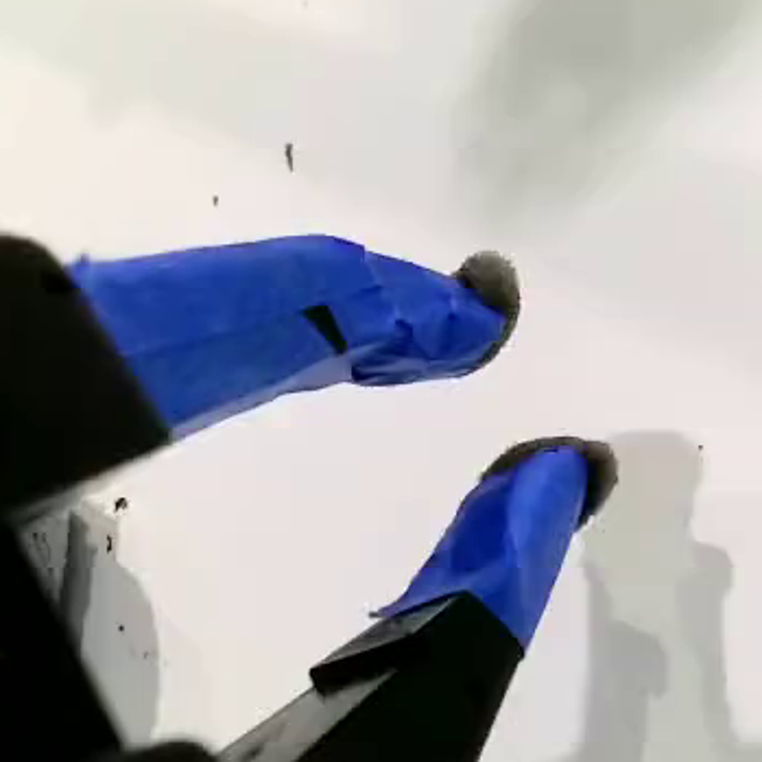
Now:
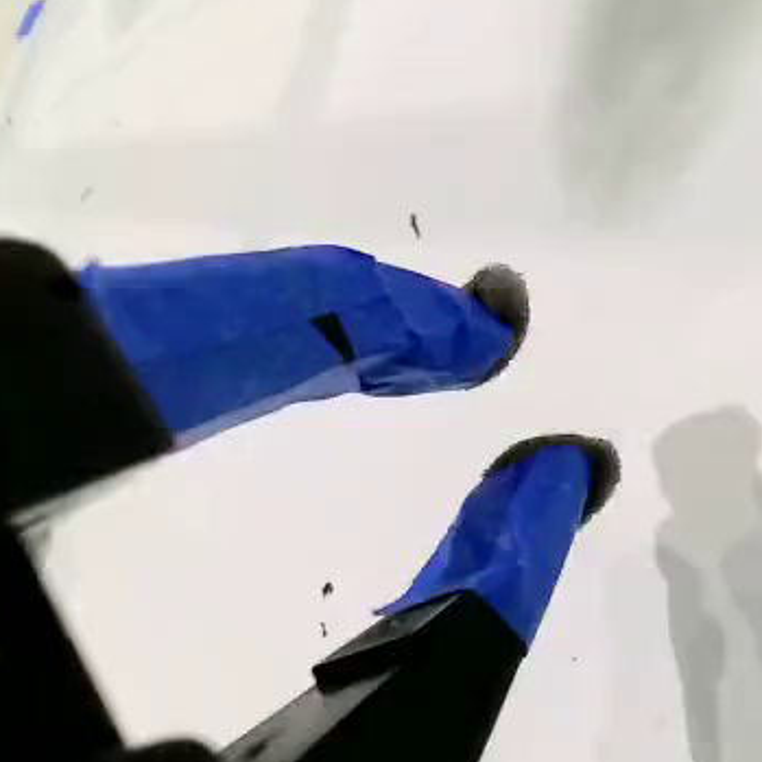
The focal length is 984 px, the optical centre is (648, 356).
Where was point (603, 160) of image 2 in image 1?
[509, 164]
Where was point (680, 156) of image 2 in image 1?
[584, 187]
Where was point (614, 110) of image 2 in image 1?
[529, 117]
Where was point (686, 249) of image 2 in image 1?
[573, 281]
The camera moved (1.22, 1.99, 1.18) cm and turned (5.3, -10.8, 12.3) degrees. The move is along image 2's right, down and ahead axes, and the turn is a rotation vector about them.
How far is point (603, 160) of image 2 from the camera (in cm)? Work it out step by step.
Match in image 1: (509, 164)
Lens distortion: small
With the camera's turn undone = (509, 164) rotated by (-5.3, 10.8, -12.3) degrees = (668, 272)
Parallax in y = 272 - 160 = 112 px
Pixels from centre = 272 - 356 = -84 px
Depth = (focal length * move down - pixels from centre * move ahead) / parallax = (984 * 1.99 - (-84) * 1.18) / 112 = (1958.16 - (-99.12)) / 112 = 2057.28 / 112 = 18.4 cm
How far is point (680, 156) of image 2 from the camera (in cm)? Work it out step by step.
Match in image 1: (584, 187)
Lens distortion: small
With the camera's turn undone = (584, 187) rotated by (-5.3, 10.8, -12.3) degrees = (744, 276)
Parallax in y = 276 - 156 = 120 px
Pixels from centre = 276 - 356 = -80 px
Depth = (focal length * move down - pixels from centre * move ahead) / parallax = (984 * 1.99 - (-80) * 1.18) / 120 = (1958.16 - (-94.4)) / 120 = 2052.56 / 120 = 17.1 cm
